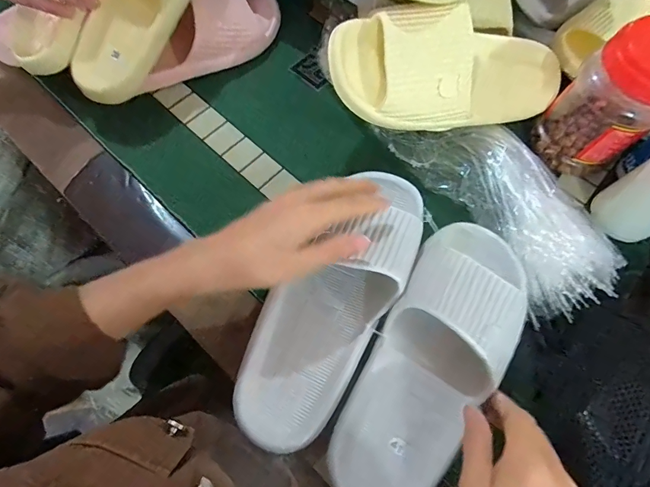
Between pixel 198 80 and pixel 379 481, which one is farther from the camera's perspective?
pixel 198 80

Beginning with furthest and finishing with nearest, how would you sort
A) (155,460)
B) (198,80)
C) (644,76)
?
1. (198,80)
2. (644,76)
3. (155,460)

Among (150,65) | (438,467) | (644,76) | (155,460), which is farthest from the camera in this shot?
(150,65)

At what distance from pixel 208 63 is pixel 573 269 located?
1.502 feet

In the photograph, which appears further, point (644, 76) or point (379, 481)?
point (644, 76)

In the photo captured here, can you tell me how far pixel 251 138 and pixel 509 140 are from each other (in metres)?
0.291

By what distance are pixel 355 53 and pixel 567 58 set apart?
0.308 meters

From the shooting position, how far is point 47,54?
0.408 metres

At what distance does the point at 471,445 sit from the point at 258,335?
18.4cm

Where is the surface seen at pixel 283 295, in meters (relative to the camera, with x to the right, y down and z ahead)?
(-0.039, 0.048, 0.351)

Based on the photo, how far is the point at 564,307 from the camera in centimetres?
36.6

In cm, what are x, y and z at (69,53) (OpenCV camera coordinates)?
(-28.4, -21.1, 40.7)

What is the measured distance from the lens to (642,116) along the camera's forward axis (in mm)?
387

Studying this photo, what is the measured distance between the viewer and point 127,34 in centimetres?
40.3

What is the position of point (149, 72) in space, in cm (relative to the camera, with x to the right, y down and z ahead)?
(-19.8, -19.2, 41.9)

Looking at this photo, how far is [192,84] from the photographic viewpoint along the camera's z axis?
46.7 cm

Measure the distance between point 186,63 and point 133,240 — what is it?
220mm

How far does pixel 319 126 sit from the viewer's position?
1.525 ft

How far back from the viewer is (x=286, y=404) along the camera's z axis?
0.324 metres

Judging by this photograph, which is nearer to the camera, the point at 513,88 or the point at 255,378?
the point at 255,378

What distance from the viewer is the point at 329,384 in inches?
13.04

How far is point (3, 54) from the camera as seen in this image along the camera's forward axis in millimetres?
429

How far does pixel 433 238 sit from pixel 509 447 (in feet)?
0.637
